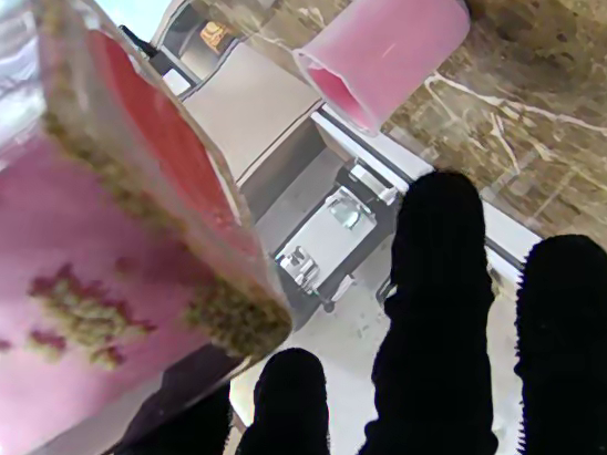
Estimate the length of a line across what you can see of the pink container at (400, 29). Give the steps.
True size ≈ 5.5 cm
Opposite edges: (351, 2), (424, 79)
Size in the image = √((424 - 351)² + (79 - 2)²) = 106 px
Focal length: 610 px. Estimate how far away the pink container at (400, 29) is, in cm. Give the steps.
Distance from the camera = focal length × true size / size in the image = 610 × 5.5 / 106 = 31.7 cm
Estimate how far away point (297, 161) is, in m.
0.847
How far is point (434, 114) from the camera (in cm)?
46.4
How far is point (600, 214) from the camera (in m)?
0.386
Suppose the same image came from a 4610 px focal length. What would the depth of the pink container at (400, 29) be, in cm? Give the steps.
Distance from the camera = focal length × true size / size in the image = 4610 × 5.5 / 106 = 239.2 cm
